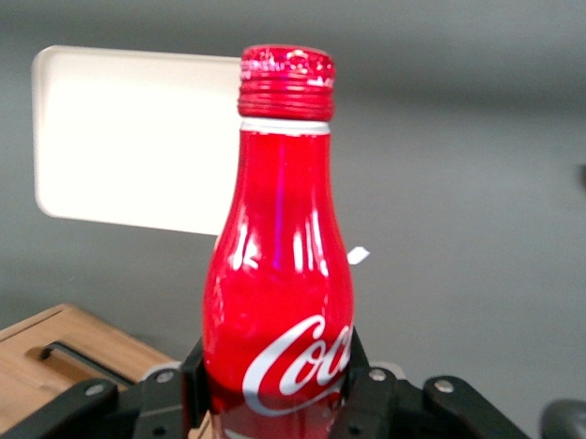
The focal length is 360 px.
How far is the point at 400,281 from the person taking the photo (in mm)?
559

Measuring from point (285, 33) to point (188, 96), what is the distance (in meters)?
0.17

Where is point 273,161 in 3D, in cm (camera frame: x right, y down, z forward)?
(-0.5, -1.6, 10.2)

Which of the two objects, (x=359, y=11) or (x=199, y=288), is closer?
(x=359, y=11)

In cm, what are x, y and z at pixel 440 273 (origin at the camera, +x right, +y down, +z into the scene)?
(22.7, 8.3, 55.0)

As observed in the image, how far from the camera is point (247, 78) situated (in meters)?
0.10

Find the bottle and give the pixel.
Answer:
[280,276]

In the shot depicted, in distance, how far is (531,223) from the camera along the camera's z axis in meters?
0.53

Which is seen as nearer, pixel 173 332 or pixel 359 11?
pixel 359 11

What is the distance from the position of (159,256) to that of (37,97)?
0.33 m

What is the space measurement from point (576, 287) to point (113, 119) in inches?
29.95

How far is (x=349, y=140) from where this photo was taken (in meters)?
0.54

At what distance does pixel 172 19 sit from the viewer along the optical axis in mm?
546

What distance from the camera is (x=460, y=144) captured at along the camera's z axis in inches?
20.56

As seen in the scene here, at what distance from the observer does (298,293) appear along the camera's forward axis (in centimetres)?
10.3

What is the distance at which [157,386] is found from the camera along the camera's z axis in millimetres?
102

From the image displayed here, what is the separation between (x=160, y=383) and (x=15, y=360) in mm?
537

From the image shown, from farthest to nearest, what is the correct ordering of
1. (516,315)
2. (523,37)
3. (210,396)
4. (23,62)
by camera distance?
(23,62), (516,315), (523,37), (210,396)
